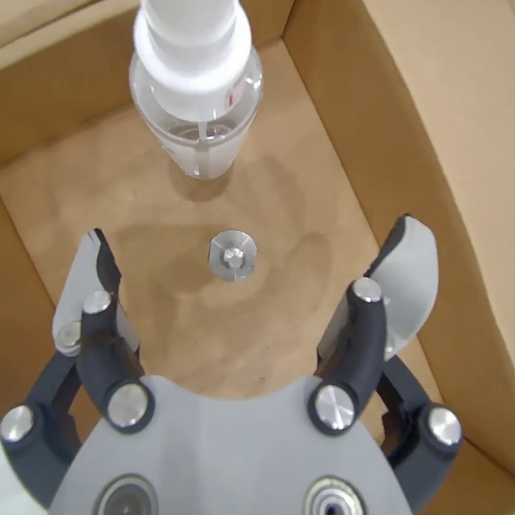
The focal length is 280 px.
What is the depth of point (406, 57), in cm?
11.9
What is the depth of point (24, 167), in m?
0.17
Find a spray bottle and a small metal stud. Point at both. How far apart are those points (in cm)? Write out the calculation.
Spray bottle: pixel (196, 97), depth ≈ 6.6 cm
Small metal stud: pixel (232, 264), depth ≈ 17.7 cm
Difference across the image ≈ 5.9 cm
Depth difference = 17.7 − 6.6 = 11.1 cm
Straight-line distance = √(difference across the image² + depth difference²) = √(5.9² + 11.1²) = 12.6 cm
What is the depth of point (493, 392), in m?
0.14
